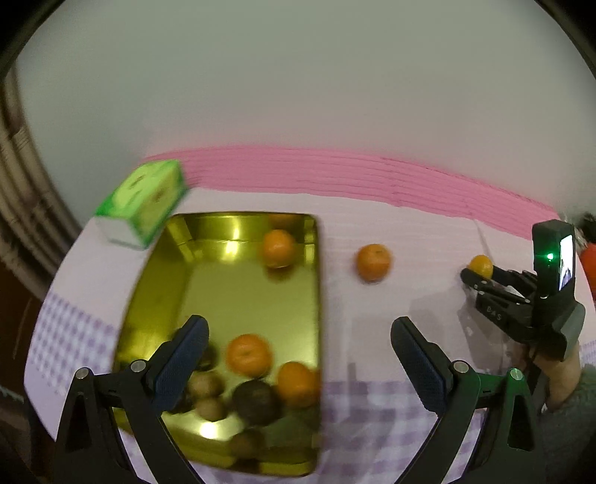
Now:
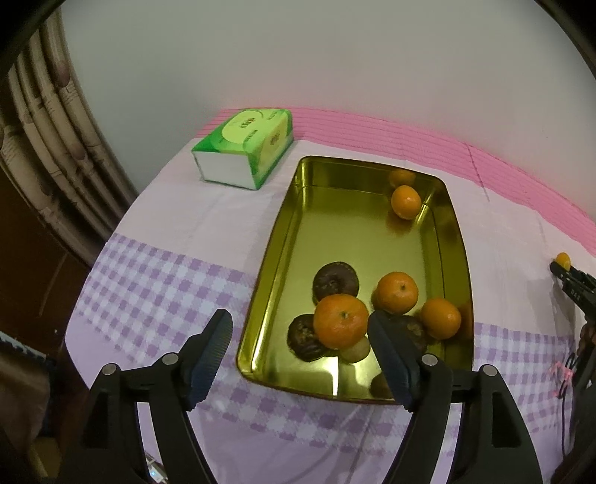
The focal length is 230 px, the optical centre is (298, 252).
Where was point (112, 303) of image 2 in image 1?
[50, 355]
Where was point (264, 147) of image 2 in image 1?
[145, 207]
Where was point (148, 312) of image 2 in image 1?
[71, 363]
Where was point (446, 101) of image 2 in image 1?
[356, 115]
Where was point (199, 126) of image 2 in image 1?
[127, 174]
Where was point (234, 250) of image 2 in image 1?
[122, 311]
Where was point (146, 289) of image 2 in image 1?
[69, 344]
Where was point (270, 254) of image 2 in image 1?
[130, 321]
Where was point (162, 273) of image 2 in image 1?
[77, 330]
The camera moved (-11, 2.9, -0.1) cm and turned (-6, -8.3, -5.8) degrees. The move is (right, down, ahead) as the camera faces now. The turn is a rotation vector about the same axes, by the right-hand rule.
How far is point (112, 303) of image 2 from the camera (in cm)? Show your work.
In image 1: (50, 355)
Lens distortion: too large to triangulate
Depth ≈ 20.9 cm
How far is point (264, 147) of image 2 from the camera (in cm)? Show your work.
In image 1: (145, 207)
Lens distortion: too large to triangulate
Depth ≈ 26.6 cm
